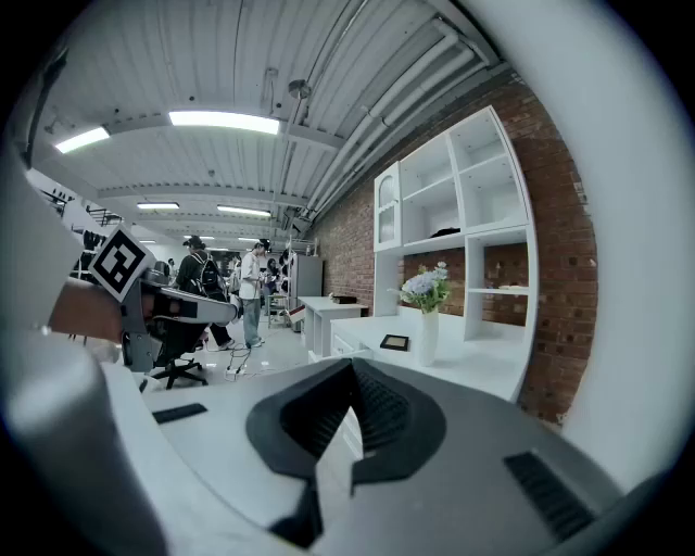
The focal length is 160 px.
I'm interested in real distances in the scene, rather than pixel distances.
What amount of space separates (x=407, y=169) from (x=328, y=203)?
2.287 m

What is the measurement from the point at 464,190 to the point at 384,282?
2.750ft

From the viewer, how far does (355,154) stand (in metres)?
1.653

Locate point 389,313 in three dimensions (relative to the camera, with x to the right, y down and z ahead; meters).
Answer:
(0.323, 0.292, 1.305)

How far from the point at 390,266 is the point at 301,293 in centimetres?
216.3

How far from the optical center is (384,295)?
1.288 metres

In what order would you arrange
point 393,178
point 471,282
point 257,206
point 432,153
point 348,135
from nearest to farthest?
1. point 471,282
2. point 432,153
3. point 393,178
4. point 348,135
5. point 257,206

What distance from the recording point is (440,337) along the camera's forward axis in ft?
2.380

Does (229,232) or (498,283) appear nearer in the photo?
(498,283)

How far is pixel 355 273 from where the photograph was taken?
216.2cm

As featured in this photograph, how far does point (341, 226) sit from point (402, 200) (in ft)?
5.649

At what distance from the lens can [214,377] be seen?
122.7 cm

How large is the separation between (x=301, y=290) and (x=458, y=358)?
286.3 cm

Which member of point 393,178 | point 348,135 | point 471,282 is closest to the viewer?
point 471,282

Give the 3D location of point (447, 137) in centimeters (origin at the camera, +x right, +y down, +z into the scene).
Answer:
(54.9, -78.5, 66.9)

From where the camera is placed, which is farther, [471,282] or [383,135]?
[383,135]

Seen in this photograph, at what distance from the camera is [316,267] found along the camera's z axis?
317.5cm

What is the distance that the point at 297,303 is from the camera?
300.8cm

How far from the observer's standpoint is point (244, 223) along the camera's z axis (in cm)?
413.6

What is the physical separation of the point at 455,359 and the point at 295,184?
348.0 centimetres

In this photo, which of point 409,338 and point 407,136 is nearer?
point 409,338

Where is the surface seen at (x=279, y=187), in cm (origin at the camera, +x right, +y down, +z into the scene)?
(-141.5, -182.6, 293.0)

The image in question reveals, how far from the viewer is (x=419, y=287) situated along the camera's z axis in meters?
0.456
